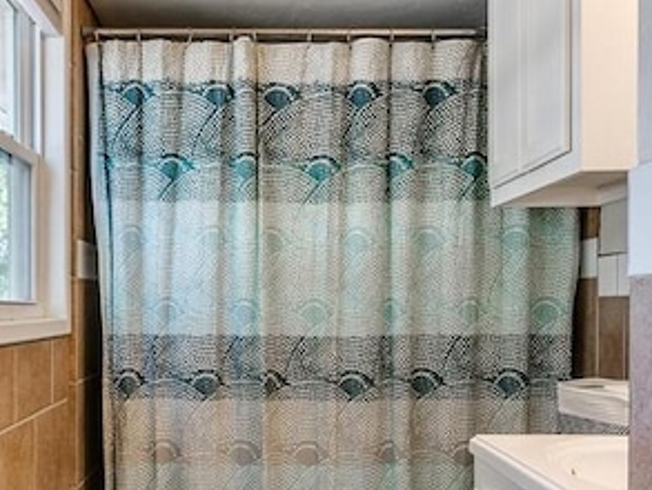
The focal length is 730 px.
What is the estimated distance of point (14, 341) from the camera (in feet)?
4.81

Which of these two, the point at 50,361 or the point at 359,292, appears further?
the point at 359,292

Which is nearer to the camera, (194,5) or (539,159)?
(539,159)

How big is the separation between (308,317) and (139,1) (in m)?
1.07

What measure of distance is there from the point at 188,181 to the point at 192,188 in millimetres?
23

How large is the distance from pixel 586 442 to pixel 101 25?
6.16 feet

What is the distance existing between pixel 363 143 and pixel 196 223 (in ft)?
1.77

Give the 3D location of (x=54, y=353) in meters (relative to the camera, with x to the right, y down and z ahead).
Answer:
(-0.70, 0.28, 1.79)

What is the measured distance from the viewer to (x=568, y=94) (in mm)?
1589

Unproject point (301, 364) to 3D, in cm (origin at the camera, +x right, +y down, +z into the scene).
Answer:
(-8, 35, 212)

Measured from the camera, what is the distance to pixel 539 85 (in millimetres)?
1737

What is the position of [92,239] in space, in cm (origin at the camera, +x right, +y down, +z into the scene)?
(-71, -2, 216)

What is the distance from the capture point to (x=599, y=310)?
2.17 meters

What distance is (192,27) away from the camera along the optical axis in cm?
238

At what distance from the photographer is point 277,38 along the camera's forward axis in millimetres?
2346

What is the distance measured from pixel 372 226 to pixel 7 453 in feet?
3.97

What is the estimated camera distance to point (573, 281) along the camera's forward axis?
88.4 inches

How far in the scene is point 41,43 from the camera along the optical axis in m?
1.94

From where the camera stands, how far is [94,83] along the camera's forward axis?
2106mm

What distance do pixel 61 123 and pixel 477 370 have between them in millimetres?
1386
